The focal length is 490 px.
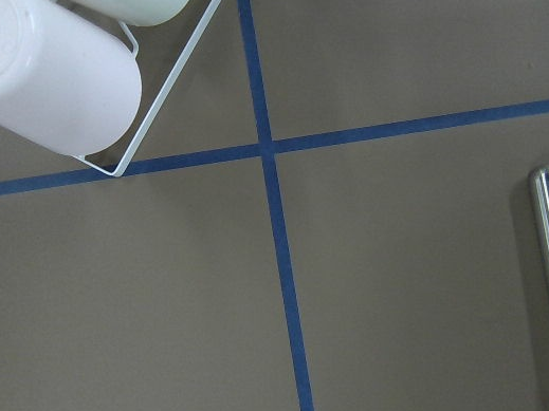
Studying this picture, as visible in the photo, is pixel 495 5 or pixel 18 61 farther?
pixel 495 5

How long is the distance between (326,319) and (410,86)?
0.185 meters

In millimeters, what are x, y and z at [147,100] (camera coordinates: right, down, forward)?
(-94, -77, 367)

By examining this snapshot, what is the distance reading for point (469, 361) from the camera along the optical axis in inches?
14.05

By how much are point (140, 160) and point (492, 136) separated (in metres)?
0.262

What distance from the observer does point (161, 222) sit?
364mm

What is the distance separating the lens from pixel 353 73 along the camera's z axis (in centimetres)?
36.7

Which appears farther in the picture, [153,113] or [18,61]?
[153,113]

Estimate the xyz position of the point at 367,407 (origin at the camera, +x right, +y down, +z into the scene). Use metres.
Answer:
(0.068, 0.148, 0.356)

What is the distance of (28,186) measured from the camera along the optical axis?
0.367 meters

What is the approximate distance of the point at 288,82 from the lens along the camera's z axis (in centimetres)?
36.8

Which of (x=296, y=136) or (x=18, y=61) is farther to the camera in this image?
(x=296, y=136)

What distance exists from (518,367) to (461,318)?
0.056 meters

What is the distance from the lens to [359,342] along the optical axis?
358 mm

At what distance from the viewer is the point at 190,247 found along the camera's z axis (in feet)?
1.192

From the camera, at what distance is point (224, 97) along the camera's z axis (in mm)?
368

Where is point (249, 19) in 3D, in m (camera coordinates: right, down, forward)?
(-0.019, -0.139, 0.370)

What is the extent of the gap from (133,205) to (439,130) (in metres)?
0.233

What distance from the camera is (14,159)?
0.368 metres

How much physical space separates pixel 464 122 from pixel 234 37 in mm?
183

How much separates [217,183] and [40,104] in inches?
6.18
